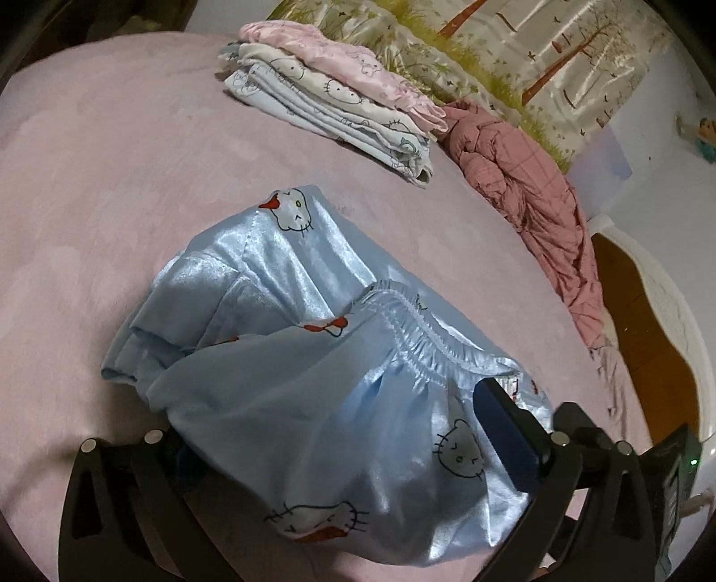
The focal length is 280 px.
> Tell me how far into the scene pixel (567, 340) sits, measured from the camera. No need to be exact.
474 millimeters
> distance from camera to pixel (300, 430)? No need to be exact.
79 millimeters
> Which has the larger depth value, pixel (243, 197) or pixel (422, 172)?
pixel (422, 172)
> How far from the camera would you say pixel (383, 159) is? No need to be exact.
323 millimeters
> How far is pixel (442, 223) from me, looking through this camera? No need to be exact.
342 millimeters
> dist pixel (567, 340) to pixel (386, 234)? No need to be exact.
526 millimeters
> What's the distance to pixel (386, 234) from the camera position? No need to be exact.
233 millimeters
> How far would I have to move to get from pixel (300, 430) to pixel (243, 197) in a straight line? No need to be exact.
142 millimeters
